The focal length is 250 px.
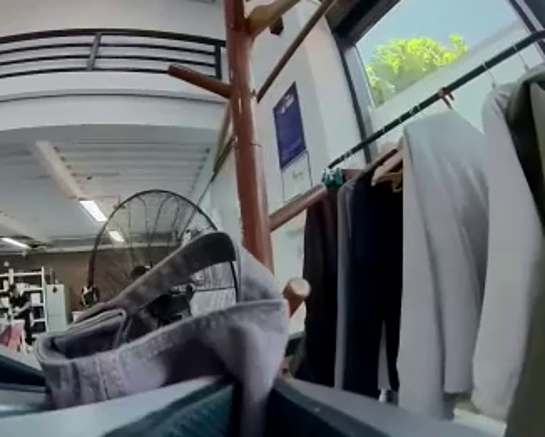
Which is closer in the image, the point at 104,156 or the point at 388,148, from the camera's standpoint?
the point at 388,148

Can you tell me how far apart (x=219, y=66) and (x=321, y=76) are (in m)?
1.638

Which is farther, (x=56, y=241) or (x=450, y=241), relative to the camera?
(x=56, y=241)

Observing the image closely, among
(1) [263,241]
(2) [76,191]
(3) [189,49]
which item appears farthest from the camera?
(2) [76,191]

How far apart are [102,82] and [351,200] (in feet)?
6.966

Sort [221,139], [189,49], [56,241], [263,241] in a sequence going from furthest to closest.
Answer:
[56,241] > [189,49] > [221,139] > [263,241]

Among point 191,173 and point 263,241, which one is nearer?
point 263,241

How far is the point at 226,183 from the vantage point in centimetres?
264.9

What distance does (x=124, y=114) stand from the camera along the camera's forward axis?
5.774ft

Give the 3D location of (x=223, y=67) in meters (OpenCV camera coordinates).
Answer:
(-0.489, -1.576, 2.461)

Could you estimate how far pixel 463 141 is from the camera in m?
0.556

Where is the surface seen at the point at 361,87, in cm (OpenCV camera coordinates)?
(50.2, -74.0, 134.5)

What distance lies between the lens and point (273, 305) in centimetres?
10.3

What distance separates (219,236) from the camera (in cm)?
12.3

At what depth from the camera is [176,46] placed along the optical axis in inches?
91.05

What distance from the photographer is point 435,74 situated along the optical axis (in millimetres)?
983

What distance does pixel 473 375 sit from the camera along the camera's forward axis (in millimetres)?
311

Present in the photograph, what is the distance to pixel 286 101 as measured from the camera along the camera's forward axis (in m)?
1.464

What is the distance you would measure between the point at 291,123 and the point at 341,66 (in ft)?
1.508

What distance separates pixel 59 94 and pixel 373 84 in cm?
226.3

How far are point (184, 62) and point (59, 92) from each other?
121.4 centimetres

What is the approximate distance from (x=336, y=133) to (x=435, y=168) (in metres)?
0.770

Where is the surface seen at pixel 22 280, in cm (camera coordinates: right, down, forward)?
(-601.1, 128.9, 436.8)
